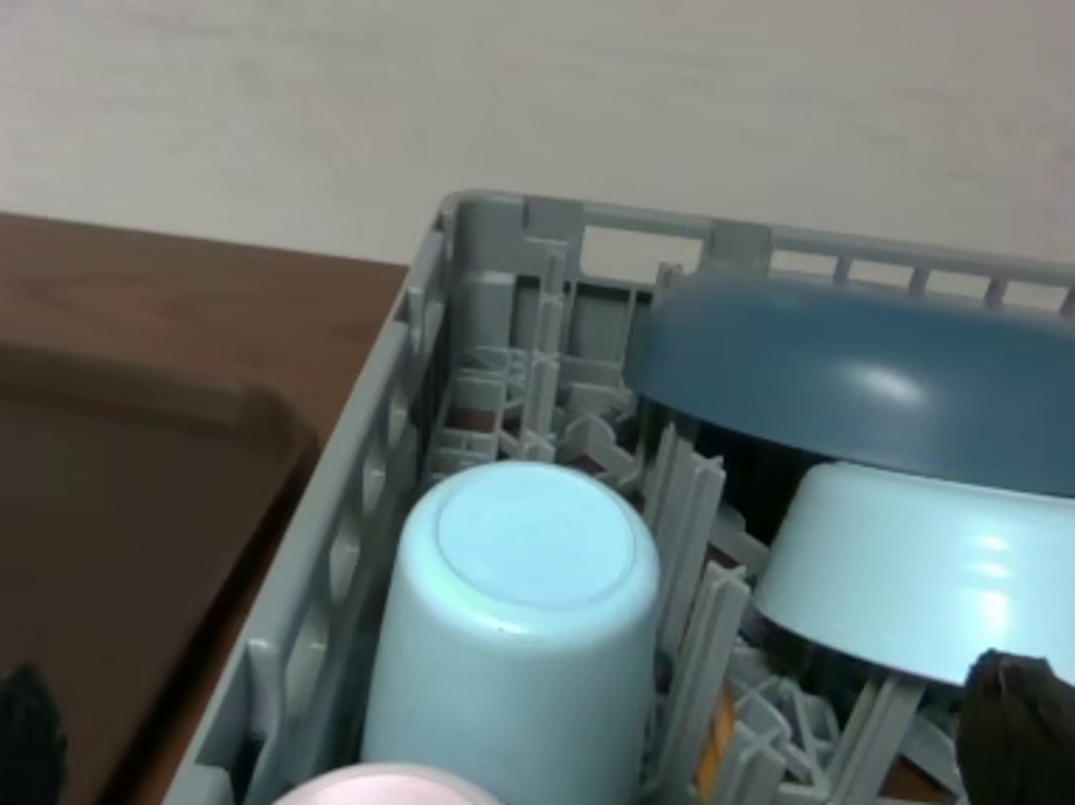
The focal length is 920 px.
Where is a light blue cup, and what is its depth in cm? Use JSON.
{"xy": [513, 665], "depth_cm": 17.6}
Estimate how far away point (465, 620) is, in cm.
17.8
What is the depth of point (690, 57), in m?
0.533
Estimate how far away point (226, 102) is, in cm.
58.5
